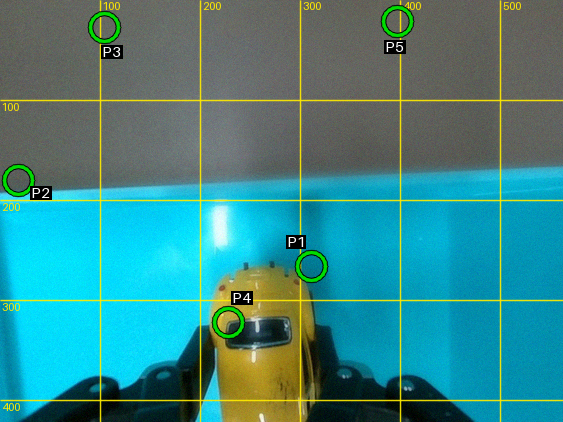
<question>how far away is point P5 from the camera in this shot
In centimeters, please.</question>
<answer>21.5 cm</answer>
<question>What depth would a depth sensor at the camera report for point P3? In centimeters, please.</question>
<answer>21.6 cm</answer>
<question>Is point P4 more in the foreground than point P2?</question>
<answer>yes</answer>
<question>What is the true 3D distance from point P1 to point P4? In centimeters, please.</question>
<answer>9.2 cm</answer>
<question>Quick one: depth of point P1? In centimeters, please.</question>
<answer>21.8 cm</answer>
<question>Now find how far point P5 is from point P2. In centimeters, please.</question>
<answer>26.4 cm</answer>
